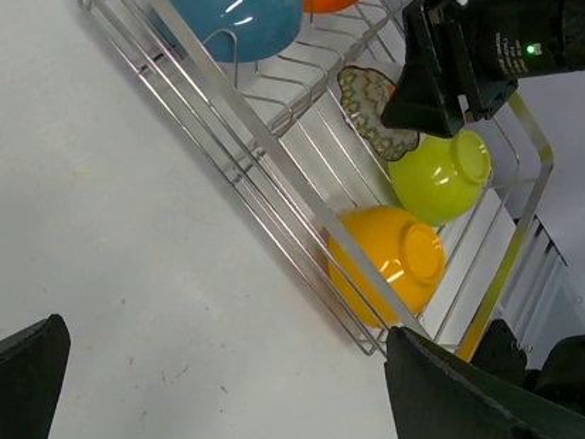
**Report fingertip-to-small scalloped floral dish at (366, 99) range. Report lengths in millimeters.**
about 400 mm

